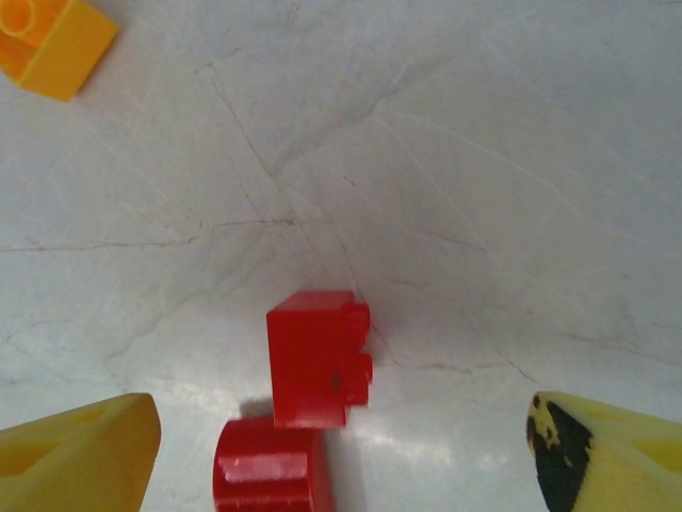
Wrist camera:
Question: If the image were rotated a full 360 degrees, which side would the yellow lego at pixel (53, 40) be on, right or left?
Answer: left

Question: In a top-to-bottom list of what's in the photo, would the red lego at pixel (321, 372) be placed ahead of the yellow lego at pixel (53, 40)?
Answer: no

Question: Taking the top-left corner as the origin, which would have the maximum y pixel coordinate, the yellow lego at pixel (53, 40) or the red lego at pixel (321, 372)?
Answer: the red lego

Question: To widen the gap between the red lego at pixel (321, 372) and the yellow lego at pixel (53, 40) by moving only the red lego at pixel (321, 372), should it be shoved right or left in the image?
Answer: right

